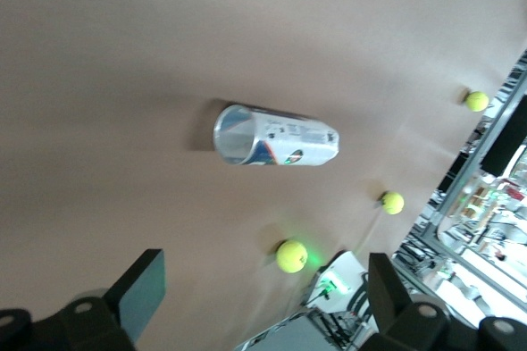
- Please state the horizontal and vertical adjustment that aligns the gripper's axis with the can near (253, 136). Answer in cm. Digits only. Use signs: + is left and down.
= [3.3, -4.4]
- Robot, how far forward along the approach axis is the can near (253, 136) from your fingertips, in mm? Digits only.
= 266
